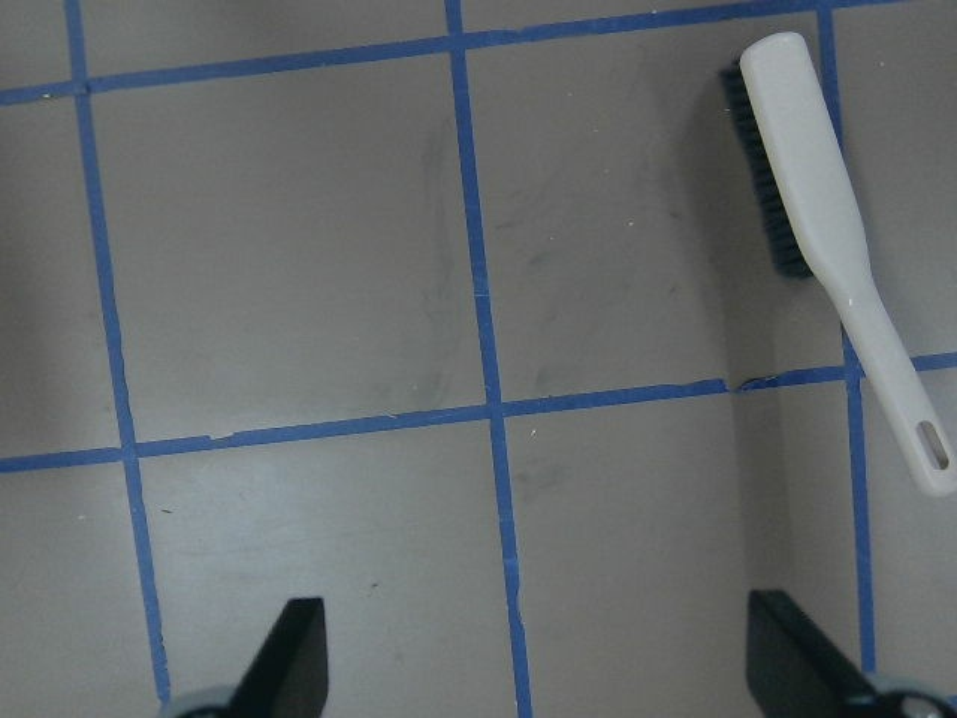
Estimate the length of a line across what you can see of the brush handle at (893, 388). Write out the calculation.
Real size: about 2.4 cm
Opposite edges: (877, 396), (918, 378)
Size in pixels = sqrt((918 - 877)^2 + (396 - 378)^2) = 45 px
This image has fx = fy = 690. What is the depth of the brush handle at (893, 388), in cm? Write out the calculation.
Distance = focal length * real size / size in pixels = 690 * 2.4 / 45 = 36.8 cm
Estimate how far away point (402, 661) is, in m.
0.472
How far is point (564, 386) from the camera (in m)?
0.458
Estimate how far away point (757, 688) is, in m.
0.141
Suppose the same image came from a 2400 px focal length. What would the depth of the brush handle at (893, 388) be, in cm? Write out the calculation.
Distance = focal length * real size / size in pixels = 2400 * 2.4 / 45 = 128.0 cm
